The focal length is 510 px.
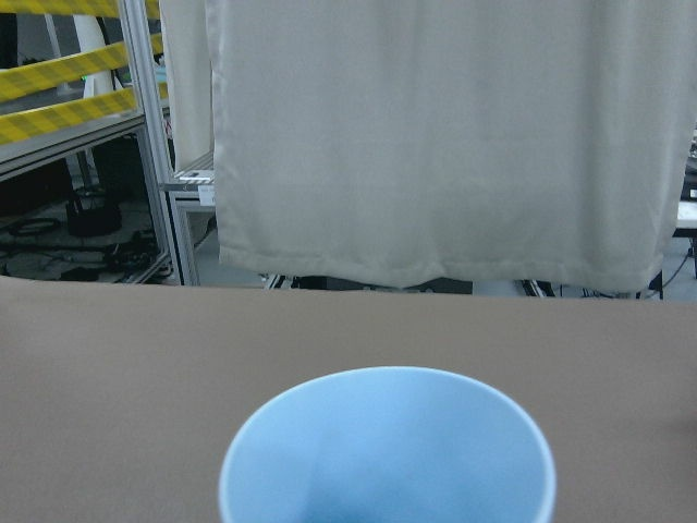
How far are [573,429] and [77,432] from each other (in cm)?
40.2

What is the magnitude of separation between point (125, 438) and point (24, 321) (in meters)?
0.267

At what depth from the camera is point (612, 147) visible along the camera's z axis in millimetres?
1039

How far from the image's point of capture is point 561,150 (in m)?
1.077

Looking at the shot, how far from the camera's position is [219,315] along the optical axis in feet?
1.912

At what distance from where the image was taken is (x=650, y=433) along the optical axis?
39.9 centimetres

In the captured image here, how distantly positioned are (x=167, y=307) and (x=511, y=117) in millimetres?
809

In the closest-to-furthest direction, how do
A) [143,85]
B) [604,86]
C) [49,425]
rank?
1. [49,425]
2. [604,86]
3. [143,85]

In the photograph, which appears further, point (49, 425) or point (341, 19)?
point (341, 19)

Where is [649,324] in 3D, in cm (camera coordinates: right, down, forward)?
(32.3, 6.4, 54.4)

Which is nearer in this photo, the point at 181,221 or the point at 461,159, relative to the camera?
the point at 461,159

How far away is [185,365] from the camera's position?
496 mm

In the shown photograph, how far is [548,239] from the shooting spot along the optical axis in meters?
1.152

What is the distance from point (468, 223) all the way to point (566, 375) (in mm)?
720

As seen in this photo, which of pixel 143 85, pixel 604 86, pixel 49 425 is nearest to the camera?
pixel 49 425

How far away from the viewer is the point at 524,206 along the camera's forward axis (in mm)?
1129

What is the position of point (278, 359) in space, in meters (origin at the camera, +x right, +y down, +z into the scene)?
(-0.070, 0.094, 0.503)

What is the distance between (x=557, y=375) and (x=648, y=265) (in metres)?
0.801

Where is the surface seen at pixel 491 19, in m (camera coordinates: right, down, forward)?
(0.282, -0.486, 1.002)

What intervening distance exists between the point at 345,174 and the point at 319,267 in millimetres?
229

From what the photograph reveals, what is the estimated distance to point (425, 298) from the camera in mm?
610

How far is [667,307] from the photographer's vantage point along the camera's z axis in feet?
1.883

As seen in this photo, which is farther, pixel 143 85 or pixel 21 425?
pixel 143 85
